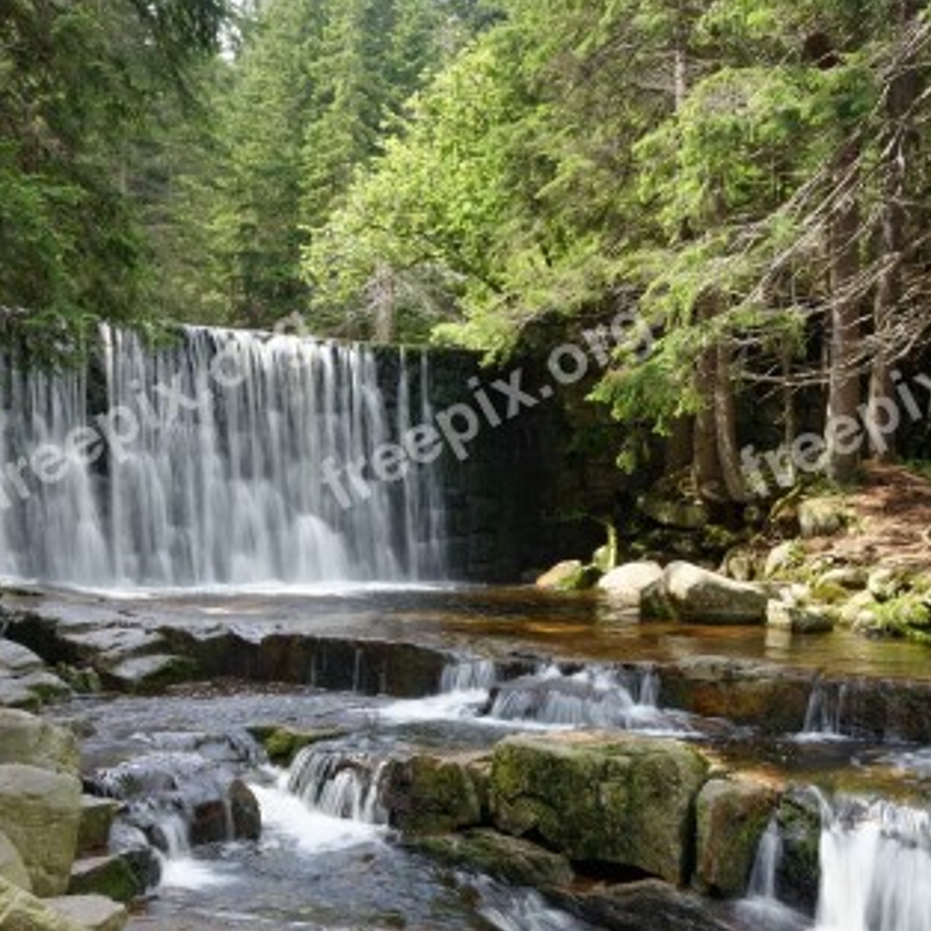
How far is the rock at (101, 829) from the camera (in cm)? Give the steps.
Edge pixels: (95, 795), (85, 857)
Physical size ~ 34.1 cm
Size in the image = sqrt((95 - 85)**2 + (857 - 795)**2) = 63 px
Focal length ~ 1200 px
Depth = focal length * physical size / size in the image = 1200 * 34.1 / 63 = 649.5 cm
